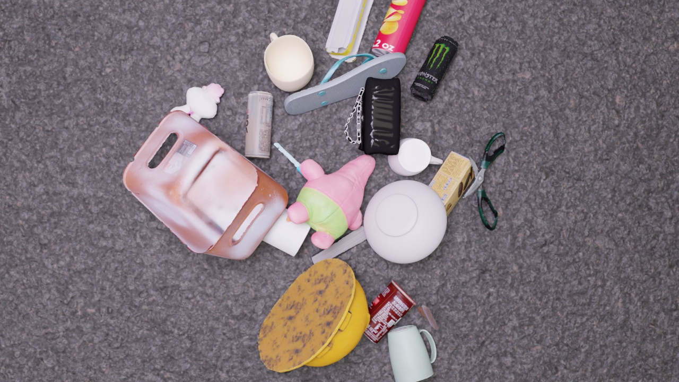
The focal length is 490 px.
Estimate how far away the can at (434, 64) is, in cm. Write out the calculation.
Edge pixels: (450, 37), (418, 99)
Real size ≈ 14.9 cm
Apparent size = sqrt((450 - 418)^2 + (99 - 37)^2) = 70 px
Depth = focal length * real size / apparent size = 490 * 14.9 / 70 = 104.3 cm
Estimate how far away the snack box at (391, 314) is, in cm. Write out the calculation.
Edge pixels: (364, 334), (406, 292)
Real size ≈ 12.4 cm
Apparent size = sqrt((406 - 364)^2 + (334 - 292)^2) = 59 px
Depth = focal length * real size / apparent size = 490 * 12.4 / 59 = 103.0 cm
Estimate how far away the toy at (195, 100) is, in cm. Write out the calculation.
Edge pixels: (170, 111), (224, 90)
Real size ≈ 12.0 cm
Apparent size = sqrt((224 - 170)^2 + (111 - 90)^2) = 58 px
Depth = focal length * real size / apparent size = 490 * 12.0 / 58 = 101.4 cm
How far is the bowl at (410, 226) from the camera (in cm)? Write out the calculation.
Edge pixels: (363, 221), (447, 221)
Real size ≈ 17.1 cm
Apparent size = 447 - 363 = 84 px
Depth = focal length * real size / apparent size = 490 * 17.1 / 84 = 99.8 cm
